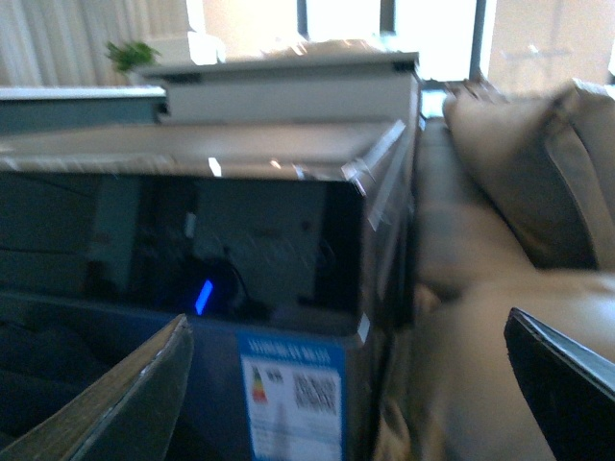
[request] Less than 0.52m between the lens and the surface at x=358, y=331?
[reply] yep
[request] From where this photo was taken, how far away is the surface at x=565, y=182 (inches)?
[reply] approximately 16.4in
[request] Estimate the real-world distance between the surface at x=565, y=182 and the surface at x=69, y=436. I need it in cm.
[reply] approximately 48.7cm
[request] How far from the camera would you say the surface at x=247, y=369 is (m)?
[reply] approximately 0.259m
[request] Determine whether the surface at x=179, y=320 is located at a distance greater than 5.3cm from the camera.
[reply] yep
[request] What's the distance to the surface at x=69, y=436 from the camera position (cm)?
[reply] approximately 6.2cm
